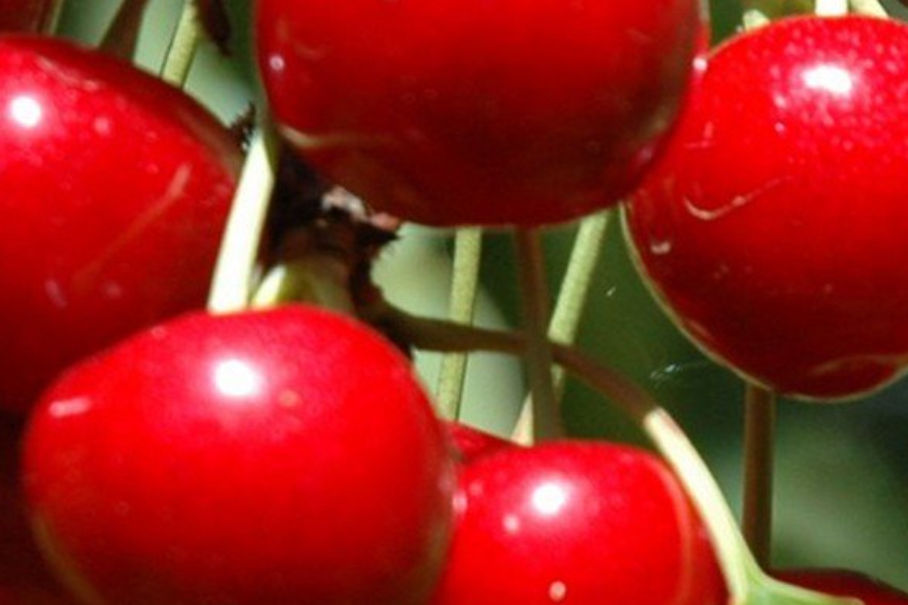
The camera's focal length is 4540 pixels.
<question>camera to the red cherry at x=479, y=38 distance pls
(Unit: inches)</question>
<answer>about 7.9 inches</answer>
